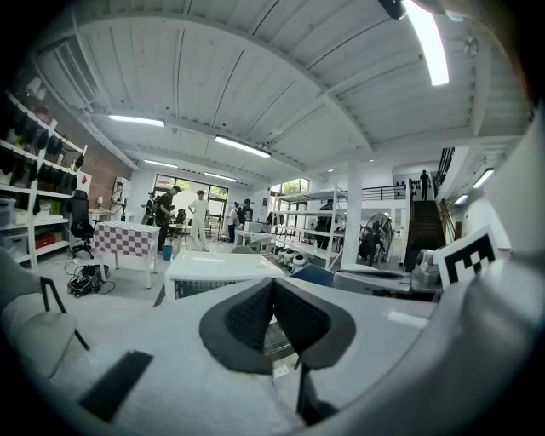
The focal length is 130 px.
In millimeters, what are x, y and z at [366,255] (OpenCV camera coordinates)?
(1543, 687, 1790)

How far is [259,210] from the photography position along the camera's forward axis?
5432 millimetres

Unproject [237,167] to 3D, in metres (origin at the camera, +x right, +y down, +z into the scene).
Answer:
(-1.310, -1.690, 4.433)

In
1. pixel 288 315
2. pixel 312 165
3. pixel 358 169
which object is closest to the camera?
pixel 288 315

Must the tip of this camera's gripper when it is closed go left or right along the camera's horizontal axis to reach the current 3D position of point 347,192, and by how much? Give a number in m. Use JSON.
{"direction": "right", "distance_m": 1.611}

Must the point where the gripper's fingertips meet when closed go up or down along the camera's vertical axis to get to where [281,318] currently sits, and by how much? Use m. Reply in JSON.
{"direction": "down", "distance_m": 0.034}

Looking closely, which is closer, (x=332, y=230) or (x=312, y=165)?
(x=332, y=230)

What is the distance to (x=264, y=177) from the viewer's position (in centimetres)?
509.3

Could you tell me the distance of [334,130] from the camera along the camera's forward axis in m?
2.06

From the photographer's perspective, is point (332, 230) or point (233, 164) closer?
point (332, 230)

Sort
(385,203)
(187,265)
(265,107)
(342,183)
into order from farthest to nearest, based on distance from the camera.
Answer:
(385,203) > (342,183) > (265,107) > (187,265)

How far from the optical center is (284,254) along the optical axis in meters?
3.21

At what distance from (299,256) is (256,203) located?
3215 mm

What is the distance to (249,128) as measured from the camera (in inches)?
91.72

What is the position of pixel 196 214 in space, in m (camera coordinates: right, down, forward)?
(-2.183, 0.017, 3.327)

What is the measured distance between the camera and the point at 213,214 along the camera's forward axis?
484.6 centimetres

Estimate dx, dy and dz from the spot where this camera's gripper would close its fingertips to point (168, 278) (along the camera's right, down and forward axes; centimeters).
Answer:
(-32.2, 14.3, 18.6)

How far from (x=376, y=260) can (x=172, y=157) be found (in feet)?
19.09

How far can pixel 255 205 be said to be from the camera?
5429 millimetres

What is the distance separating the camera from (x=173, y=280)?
30.7cm

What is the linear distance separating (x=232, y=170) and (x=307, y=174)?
267.6 cm

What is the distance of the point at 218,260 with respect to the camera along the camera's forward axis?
1.658 feet

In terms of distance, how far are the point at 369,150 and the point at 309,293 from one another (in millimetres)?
3071

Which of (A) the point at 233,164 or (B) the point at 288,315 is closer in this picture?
(B) the point at 288,315

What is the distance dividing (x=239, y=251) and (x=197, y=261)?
3.312ft

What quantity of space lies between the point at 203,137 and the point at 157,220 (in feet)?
7.43

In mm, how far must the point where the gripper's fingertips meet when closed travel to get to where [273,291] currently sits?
19
